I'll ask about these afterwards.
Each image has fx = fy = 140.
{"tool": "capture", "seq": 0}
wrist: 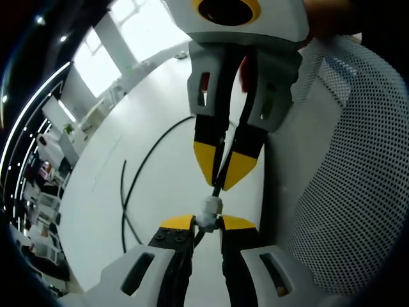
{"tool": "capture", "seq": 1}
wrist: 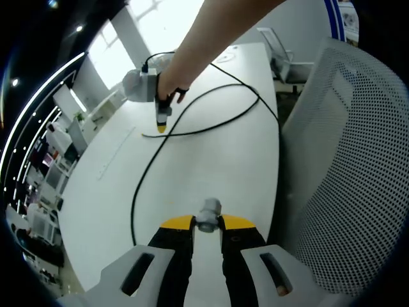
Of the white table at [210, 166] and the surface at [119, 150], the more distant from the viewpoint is the surface at [119, 150].
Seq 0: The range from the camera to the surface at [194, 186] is 0.256 metres.
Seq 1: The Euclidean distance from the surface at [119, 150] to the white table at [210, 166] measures 0.425 metres.
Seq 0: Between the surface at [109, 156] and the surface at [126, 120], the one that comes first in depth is the surface at [109, 156].
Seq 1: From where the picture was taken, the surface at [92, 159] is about 0.552 metres away.
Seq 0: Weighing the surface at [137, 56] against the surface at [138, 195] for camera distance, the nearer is the surface at [138, 195].
